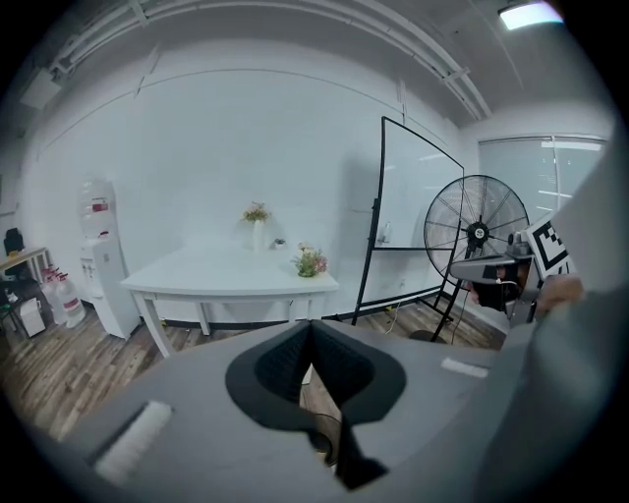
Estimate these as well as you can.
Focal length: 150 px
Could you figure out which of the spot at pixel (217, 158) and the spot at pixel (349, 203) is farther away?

The spot at pixel (349, 203).

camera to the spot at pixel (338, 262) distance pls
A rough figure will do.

1246 millimeters.

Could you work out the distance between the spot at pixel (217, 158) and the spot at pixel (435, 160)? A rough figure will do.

1715 millimeters.

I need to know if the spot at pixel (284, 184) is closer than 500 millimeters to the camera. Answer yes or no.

No.

